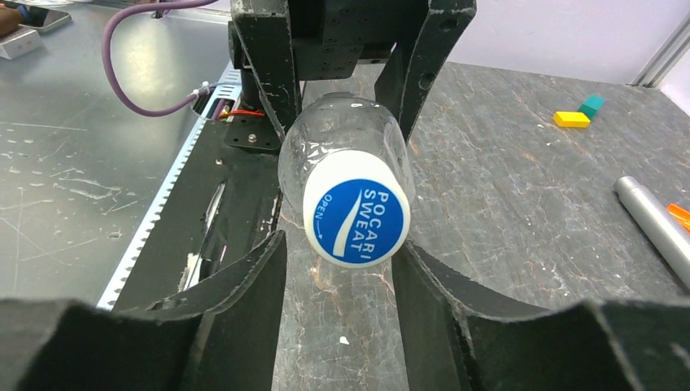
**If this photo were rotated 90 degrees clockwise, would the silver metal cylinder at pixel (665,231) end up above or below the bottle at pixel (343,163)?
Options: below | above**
below

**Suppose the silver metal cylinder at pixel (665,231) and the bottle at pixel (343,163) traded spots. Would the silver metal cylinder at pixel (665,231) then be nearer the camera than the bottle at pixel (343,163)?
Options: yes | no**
yes

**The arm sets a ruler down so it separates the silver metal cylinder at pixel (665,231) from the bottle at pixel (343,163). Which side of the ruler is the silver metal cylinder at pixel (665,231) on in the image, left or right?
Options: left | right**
right

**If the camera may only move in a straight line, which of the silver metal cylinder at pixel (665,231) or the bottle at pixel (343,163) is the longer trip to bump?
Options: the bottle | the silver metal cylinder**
the silver metal cylinder

